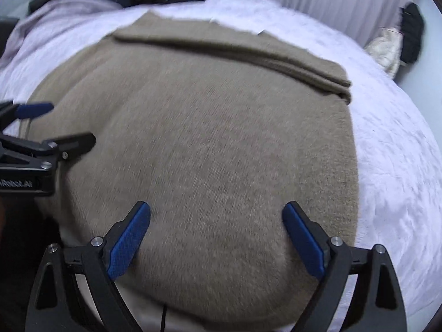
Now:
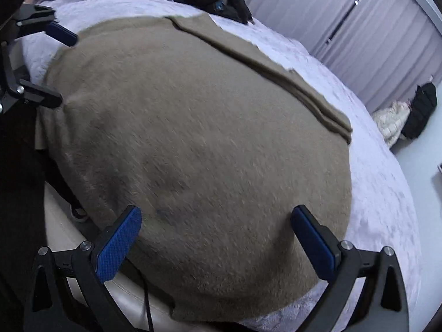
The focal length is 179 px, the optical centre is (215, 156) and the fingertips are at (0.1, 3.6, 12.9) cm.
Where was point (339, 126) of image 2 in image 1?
[332, 83]
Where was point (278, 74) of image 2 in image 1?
[243, 48]
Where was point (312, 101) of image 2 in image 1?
[291, 65]
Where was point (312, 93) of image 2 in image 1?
[289, 55]
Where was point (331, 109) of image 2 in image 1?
[318, 64]
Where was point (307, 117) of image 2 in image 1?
[289, 87]
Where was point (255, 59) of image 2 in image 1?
[215, 41]
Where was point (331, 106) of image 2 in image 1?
[318, 59]
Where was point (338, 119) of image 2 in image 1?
[329, 75]
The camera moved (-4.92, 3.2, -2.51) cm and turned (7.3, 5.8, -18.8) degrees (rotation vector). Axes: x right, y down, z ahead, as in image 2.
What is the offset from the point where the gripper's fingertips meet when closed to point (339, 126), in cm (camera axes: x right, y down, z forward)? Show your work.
Same point in image 1: (332, 83)
Lens distortion: too large to triangulate
Depth by eye: about 22.2 cm
Right of the camera: about 18.8 cm
Down from the camera: about -4.6 cm
Offset = (right, down, depth) - fingertips = (18.8, -4.6, 22.2) - (0.1, 3.6, 12.9) = (18.7, -8.2, 9.3) cm
Would closing now pinch that exact spot? no
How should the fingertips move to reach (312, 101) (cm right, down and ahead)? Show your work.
Same point in image 1: (291, 65)
Lens distortion: too large to triangulate
Depth by eye: about 23.1 cm
Right of the camera: about 14.4 cm
Down from the camera: about -8.2 cm
Offset = (right, down, depth) - fingertips = (14.4, -8.2, 23.1) - (0.1, 3.6, 12.9) = (14.3, -11.8, 10.2) cm
Would closing now pinch that exact spot? no
